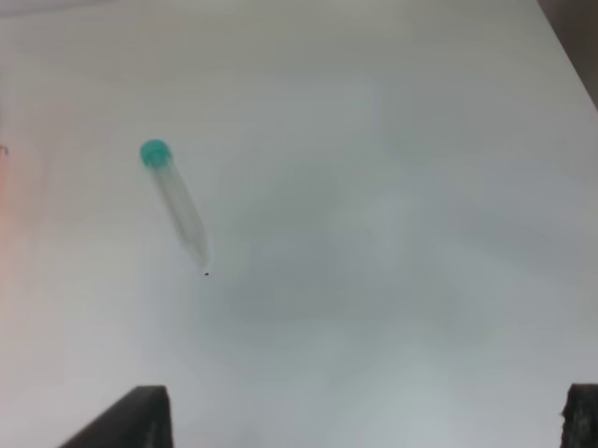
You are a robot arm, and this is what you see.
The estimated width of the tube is 20 millimetres.
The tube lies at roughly 483 millimetres from the camera.
